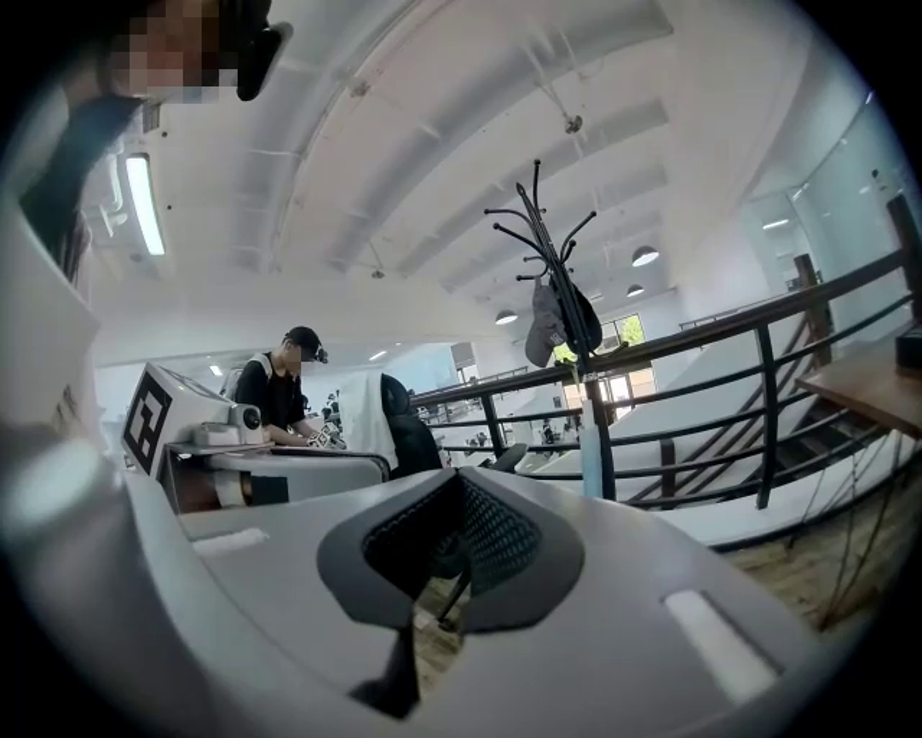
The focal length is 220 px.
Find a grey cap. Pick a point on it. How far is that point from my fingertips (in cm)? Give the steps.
Where the fingertips would meet: at (445, 466), depth ~ 10.7 cm
Grey cap: at (545, 335), depth ~ 66.8 cm
Ahead = object depth - fingertip depth = 66.8 - 10.7 = 56.1 cm
Right of the fingertips ~ 28.5 cm
Down from the fingertips ~ -14.8 cm
Straight-line distance = sqrt(ahead**2 + right**2 + down**2) = sqrt(56.1**2 + 28.5**2 + (-14.8)**2) = 64.6 cm
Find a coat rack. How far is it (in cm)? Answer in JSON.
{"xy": [555, 263], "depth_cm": 66.9}
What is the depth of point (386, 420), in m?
0.62
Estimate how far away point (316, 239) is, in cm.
271.7
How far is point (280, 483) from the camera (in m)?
0.09
